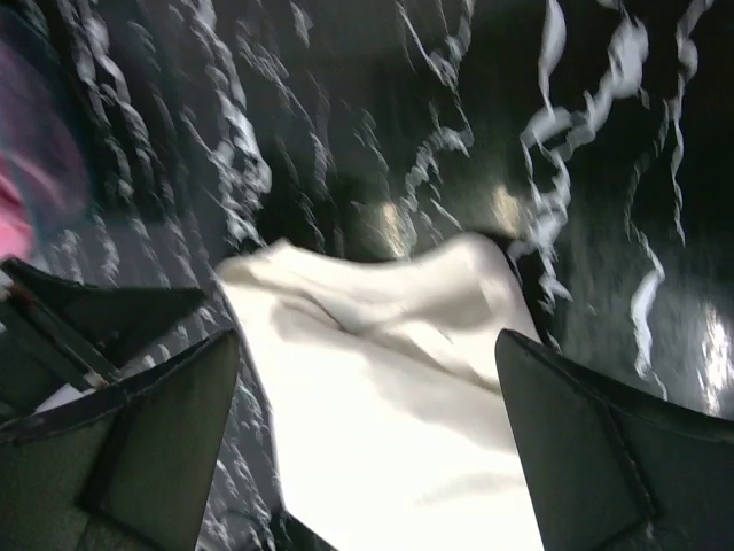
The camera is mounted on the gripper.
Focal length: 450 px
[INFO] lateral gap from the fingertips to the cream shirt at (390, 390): 13 millimeters to the right
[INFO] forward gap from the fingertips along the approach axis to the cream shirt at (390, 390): 34 millimeters
